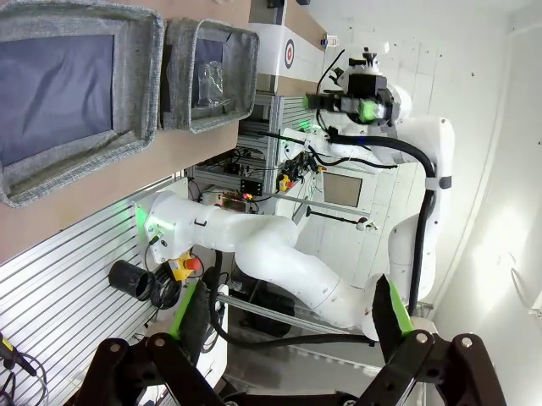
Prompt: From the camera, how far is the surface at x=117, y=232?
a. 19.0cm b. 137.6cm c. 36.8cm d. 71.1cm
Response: d. 71.1cm

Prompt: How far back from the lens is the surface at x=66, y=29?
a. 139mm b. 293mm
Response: b. 293mm

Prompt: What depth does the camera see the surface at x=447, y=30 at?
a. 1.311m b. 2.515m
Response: b. 2.515m

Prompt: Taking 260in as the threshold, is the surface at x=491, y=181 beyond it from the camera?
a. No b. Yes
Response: a. No

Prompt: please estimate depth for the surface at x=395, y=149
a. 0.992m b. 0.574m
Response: b. 0.574m

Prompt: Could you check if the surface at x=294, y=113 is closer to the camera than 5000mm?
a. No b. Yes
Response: b. Yes

